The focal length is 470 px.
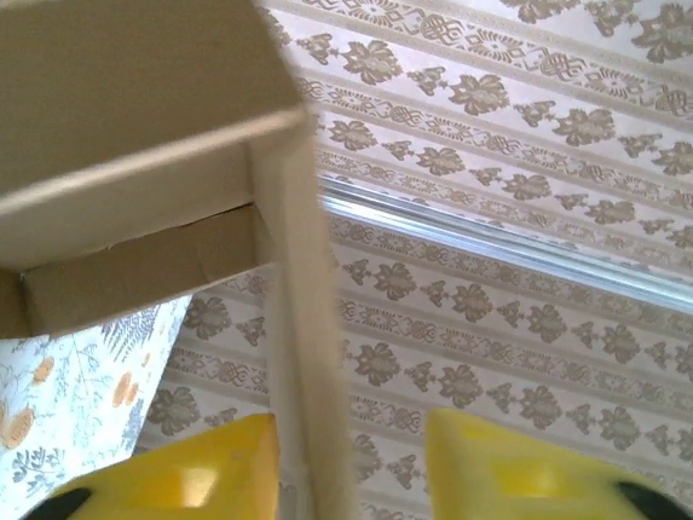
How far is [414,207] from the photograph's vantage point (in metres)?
0.809

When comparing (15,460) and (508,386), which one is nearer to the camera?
(15,460)

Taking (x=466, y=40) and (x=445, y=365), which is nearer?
(x=466, y=40)

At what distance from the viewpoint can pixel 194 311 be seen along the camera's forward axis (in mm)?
717

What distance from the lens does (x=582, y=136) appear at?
0.585 m

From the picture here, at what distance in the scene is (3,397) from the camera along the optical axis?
0.281m

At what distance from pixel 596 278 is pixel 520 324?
175 mm

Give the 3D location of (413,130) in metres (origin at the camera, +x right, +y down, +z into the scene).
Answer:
(0.091, -0.178, 0.647)

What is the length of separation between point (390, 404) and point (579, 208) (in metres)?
0.415

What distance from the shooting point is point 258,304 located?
0.738 m

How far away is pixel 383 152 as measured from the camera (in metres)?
0.705

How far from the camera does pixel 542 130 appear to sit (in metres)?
0.590

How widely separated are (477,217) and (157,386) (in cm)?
57.1

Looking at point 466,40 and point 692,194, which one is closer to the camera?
point 466,40

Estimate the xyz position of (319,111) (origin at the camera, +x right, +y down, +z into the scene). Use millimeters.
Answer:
(-37, -206, 655)

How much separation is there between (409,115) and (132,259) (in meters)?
0.473

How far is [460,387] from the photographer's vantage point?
2.430ft

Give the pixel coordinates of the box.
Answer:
[109, 103]
